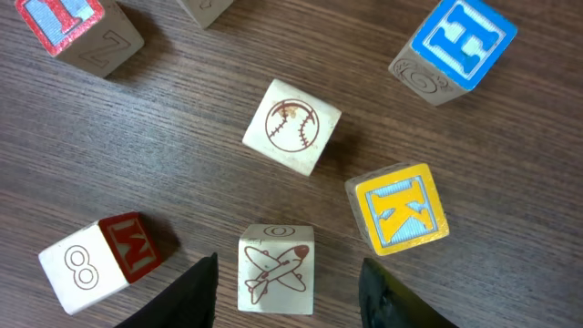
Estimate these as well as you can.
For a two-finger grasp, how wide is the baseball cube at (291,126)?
30mm.

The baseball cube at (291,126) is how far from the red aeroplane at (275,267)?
55mm.

